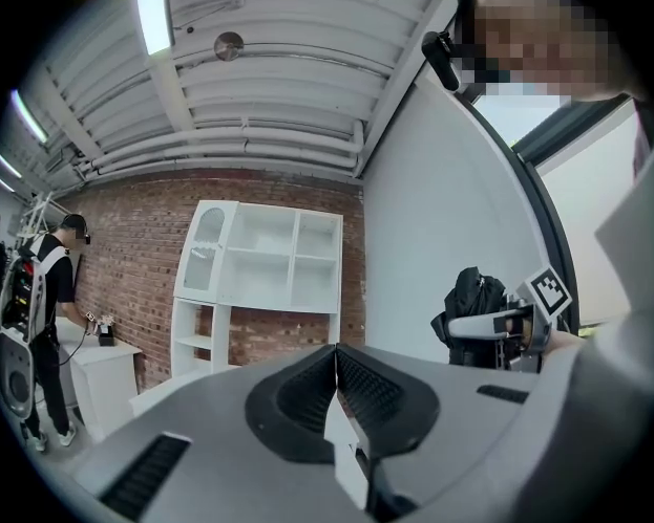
sensor-to-spot at pixel (387, 282) distance: 1005 mm
depth of the umbrella @ (473, 311): 160 mm
true distance the spot at pixel (216, 299) to the umbrella @ (473, 311): 1038 mm
Distance (the spot at pixel (264, 176), the spot at pixel (337, 334)): 1552 mm
closest to lens, the spot at pixel (264, 176) or the spot at pixel (216, 299): The spot at pixel (216, 299)
